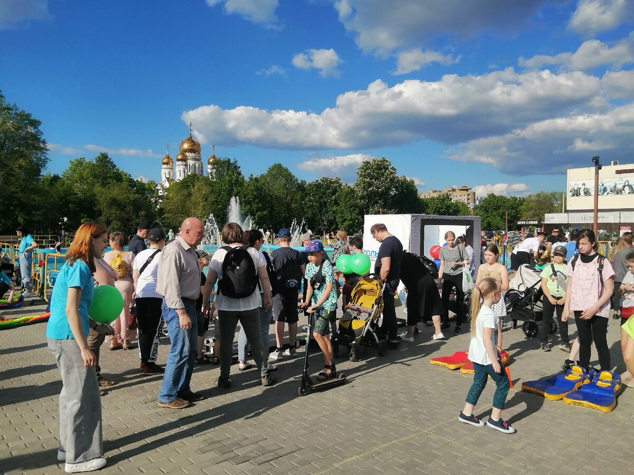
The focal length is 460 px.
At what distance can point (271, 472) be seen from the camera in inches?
146

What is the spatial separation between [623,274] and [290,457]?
696 centimetres

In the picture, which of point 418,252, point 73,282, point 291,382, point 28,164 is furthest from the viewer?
point 28,164

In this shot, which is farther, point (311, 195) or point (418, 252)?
point (311, 195)

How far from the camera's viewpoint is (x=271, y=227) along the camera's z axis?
6988 centimetres

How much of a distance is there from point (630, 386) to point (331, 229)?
63.0 m

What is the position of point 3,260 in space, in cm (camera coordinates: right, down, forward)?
(-907, 68, 1343)

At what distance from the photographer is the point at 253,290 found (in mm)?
5562

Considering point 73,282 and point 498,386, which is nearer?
point 73,282

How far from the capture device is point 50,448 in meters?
4.11

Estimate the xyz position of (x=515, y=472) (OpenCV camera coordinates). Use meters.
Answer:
(1.61, 1.91, 3.75)

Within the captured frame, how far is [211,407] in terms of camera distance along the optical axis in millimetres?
5137

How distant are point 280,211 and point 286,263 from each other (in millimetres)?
65410

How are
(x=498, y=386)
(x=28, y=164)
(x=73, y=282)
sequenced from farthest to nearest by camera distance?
(x=28, y=164) > (x=498, y=386) > (x=73, y=282)

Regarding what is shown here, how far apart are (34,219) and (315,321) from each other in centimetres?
4555

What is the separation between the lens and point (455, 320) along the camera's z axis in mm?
10609

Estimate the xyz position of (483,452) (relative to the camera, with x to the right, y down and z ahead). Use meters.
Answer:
(1.48, 1.91, 4.11)

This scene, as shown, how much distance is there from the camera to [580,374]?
588 cm

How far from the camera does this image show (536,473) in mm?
3738

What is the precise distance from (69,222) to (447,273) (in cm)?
5763

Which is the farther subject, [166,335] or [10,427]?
[166,335]

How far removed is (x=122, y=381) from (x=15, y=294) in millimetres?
8874

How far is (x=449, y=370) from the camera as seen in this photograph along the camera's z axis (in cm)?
662
